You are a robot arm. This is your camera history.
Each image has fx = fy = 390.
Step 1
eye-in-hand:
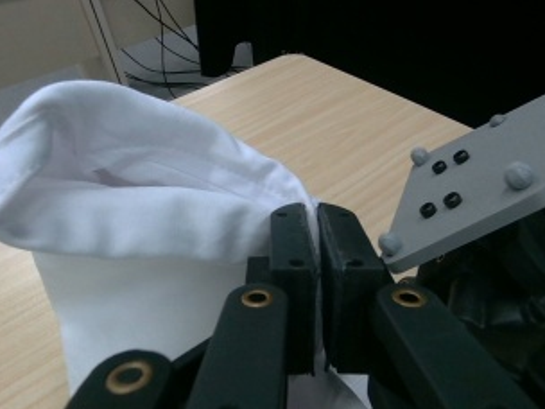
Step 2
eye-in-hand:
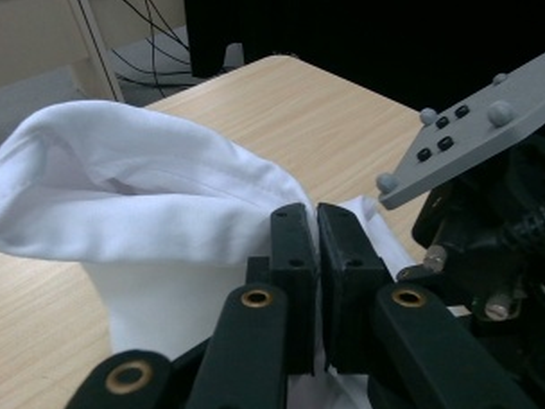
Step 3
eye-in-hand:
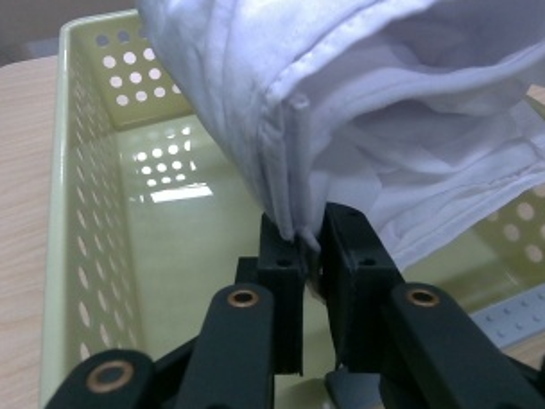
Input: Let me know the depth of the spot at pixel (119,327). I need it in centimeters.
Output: The camera is 15.8 centimetres from the spot at pixel (119,327).
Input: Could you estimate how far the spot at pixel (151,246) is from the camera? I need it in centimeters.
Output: It's roughly 23.3 centimetres from the lens.
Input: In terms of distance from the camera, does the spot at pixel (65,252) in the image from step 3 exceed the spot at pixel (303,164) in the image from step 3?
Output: Yes
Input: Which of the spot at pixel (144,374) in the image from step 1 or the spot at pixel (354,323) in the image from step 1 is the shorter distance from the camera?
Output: The spot at pixel (144,374) in the image from step 1.
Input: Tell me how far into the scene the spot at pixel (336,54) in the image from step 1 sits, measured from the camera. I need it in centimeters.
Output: It's roughly 111.1 centimetres from the lens.
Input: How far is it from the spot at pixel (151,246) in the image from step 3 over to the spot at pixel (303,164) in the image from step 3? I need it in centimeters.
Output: About 17.2 centimetres.
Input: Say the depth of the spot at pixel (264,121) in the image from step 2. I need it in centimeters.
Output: Looks like 38.7 centimetres.
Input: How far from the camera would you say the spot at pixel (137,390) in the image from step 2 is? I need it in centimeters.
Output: Roughly 5.3 centimetres from the viewpoint.
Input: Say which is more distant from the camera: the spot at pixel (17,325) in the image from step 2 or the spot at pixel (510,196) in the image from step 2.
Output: The spot at pixel (17,325) in the image from step 2 is the more distant one.
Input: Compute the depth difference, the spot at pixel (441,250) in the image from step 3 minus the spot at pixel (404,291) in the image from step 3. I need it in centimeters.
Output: Estimated 14.8 centimetres.
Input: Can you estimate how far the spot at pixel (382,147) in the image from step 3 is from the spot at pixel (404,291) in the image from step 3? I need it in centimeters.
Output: The distance is about 7.9 centimetres.
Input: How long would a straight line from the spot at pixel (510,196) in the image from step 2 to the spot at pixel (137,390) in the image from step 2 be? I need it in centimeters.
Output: Approximately 10.3 centimetres.
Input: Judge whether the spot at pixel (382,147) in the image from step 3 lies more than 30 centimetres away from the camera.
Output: No
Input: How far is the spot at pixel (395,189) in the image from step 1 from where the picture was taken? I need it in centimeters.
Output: The camera is 30.5 centimetres from the spot at pixel (395,189) in the image from step 1.
